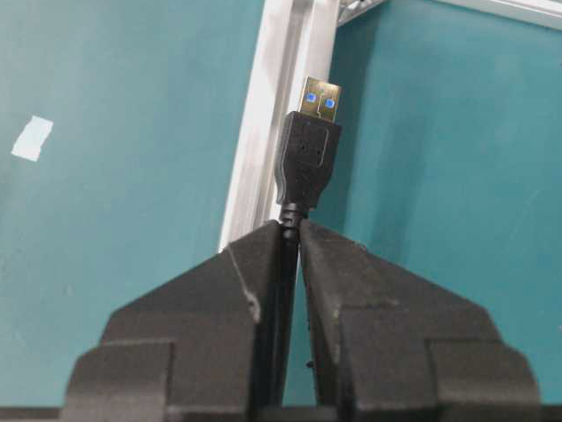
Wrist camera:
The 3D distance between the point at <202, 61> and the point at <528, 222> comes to 15.8 cm.
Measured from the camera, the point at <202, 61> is 24.9 cm away.
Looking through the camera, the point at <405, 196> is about 24.9 cm away.
